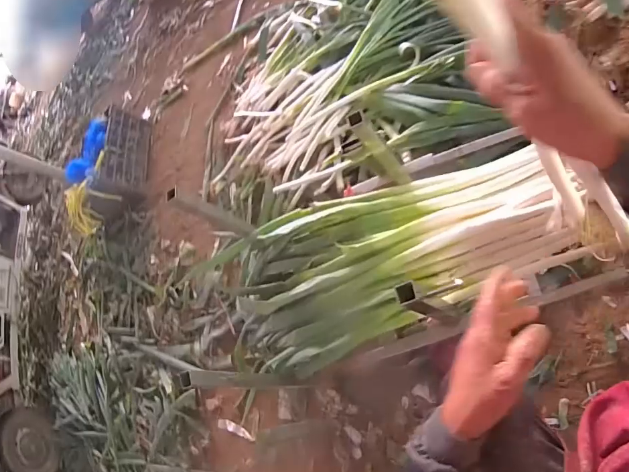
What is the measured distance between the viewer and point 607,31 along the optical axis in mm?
623

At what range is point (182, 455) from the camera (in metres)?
1.180

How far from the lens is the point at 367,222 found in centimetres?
75.6

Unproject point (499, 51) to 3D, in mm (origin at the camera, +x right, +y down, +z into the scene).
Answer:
(106, -117, 216)

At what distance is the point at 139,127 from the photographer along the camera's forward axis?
1.736m

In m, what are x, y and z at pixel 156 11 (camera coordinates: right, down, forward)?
(-1.088, -1.414, 2.219)

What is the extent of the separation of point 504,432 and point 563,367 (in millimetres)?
438

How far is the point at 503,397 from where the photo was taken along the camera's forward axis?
281 mm

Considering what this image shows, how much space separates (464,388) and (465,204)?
43.6 cm

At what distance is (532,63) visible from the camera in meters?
0.206

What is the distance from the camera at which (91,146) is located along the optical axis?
1535 mm

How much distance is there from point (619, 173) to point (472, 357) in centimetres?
18.8

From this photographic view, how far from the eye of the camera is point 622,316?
631 millimetres

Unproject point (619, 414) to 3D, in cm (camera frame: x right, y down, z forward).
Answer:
(41.3, 24.9, 41.7)

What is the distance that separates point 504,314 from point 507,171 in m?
0.432

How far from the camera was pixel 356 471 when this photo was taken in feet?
2.871

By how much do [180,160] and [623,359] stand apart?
1.565 meters
